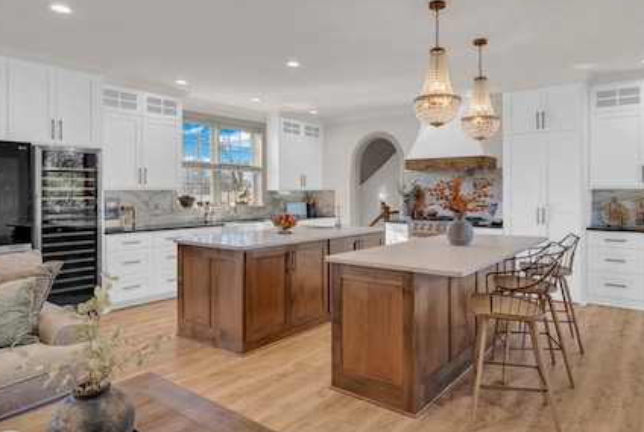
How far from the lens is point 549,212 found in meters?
5.32

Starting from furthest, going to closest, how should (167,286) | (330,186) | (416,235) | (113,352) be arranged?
(330,186) > (416,235) > (167,286) > (113,352)

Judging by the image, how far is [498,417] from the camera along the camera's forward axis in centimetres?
268

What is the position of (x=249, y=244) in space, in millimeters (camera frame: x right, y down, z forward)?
(-583, 220, 3749)

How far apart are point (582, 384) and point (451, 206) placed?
1.52m

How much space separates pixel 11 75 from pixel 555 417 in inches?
202

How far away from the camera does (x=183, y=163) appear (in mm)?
6663

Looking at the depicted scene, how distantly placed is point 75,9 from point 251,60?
1.65 m

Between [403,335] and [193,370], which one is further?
[193,370]

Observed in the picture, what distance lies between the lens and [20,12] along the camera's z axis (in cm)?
332

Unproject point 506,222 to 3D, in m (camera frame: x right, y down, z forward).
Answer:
(2.37, 0.08, 5.67)

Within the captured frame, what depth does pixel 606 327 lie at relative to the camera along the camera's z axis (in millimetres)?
4317

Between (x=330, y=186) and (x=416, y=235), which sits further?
(x=330, y=186)

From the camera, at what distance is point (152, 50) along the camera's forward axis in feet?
13.9

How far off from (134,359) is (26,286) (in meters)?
1.40

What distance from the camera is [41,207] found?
177 inches

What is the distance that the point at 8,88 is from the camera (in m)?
4.28

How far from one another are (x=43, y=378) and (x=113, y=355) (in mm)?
1252

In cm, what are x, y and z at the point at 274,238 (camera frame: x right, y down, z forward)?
(-43, 19, 419)

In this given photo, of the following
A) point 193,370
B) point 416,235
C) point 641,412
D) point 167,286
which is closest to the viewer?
point 641,412

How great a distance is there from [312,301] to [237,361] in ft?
3.28

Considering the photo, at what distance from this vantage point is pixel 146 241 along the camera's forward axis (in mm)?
5438
